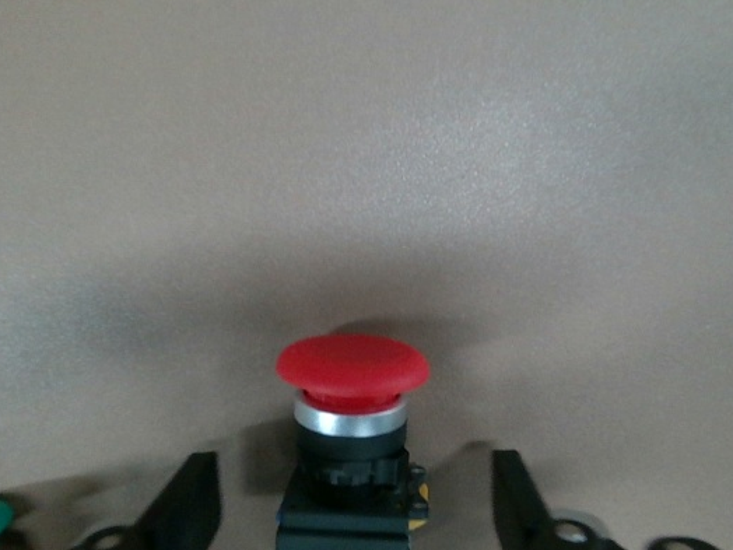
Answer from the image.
How far away from the viewer does the point at (88, 379) sit? Answer in a sentence. The camera is 16.3 cm from the point at (88, 379).
Give a pixel on a red button, and its distance along the optical axis in cm. If something is missing from the image, reply unknown. (354, 365), 14.1 cm
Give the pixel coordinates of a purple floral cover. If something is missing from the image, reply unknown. unknown
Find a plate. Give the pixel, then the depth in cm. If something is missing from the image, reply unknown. unknown
depth of the point at (17, 181)
Tell me briefly. Depth: 16.0 cm.
